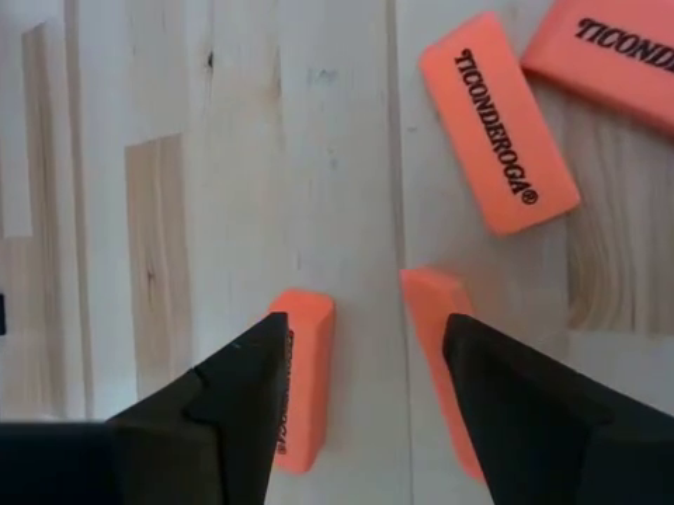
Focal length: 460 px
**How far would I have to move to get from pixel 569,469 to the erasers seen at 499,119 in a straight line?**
about 8.2 centimetres

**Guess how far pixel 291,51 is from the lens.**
about 15.5 centimetres

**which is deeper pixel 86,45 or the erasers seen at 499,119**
pixel 86,45

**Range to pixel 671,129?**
about 9.9 centimetres

